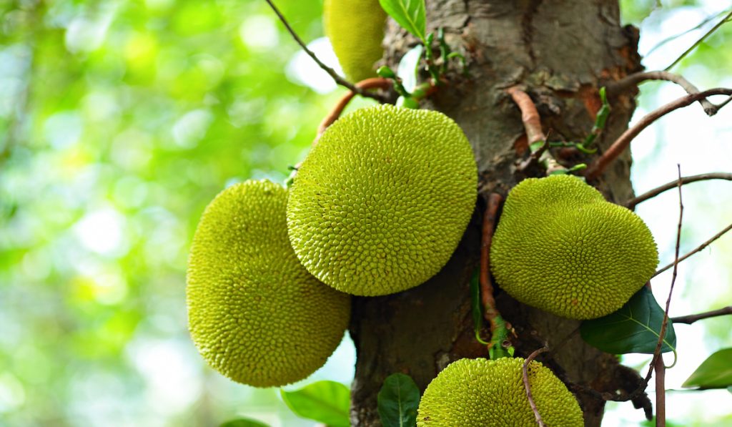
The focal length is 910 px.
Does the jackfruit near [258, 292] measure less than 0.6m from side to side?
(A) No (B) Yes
(B)

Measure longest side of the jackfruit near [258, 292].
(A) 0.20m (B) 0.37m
(B)

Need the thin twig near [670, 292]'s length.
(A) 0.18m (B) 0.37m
(B)

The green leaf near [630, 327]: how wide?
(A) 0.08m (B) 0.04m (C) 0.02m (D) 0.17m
(A)

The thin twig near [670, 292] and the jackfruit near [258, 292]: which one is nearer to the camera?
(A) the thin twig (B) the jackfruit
(A)

